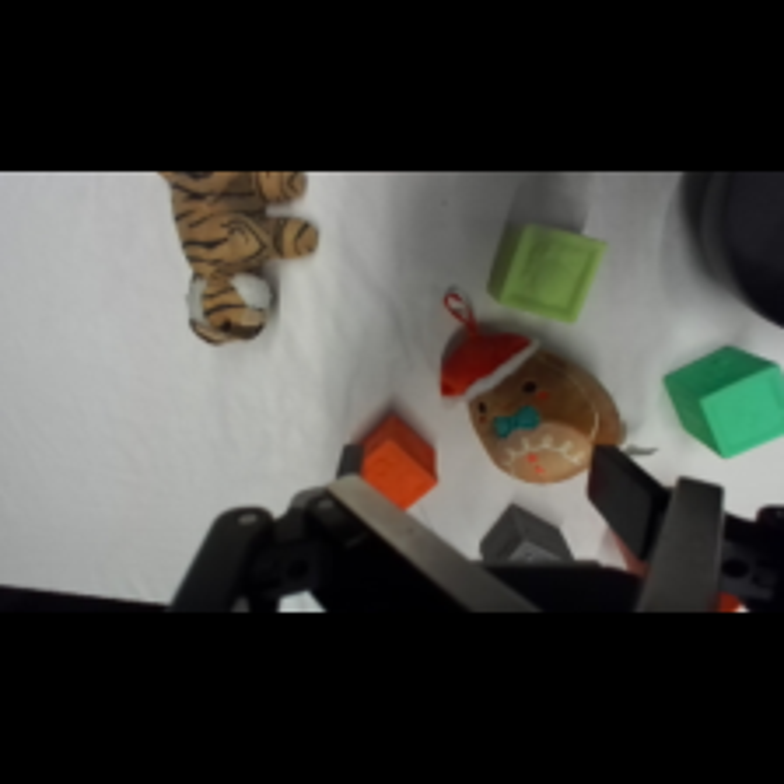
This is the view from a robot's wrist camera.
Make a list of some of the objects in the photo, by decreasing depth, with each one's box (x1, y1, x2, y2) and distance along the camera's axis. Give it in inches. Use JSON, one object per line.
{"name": "gray block", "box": [480, 508, 574, 564], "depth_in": 14.2}
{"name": "orange block", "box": [364, 416, 438, 511], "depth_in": 13.3}
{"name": "black bowl", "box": [704, 172, 784, 326], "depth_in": 12.1}
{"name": "teal green block", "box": [665, 346, 784, 458], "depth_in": 11.9}
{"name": "gingerbread plush toy", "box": [441, 290, 623, 483], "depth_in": 11.2}
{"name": "teal green block", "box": [490, 224, 609, 322], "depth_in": 11.1}
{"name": "tiger plush toy", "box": [161, 172, 318, 346], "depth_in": 10.5}

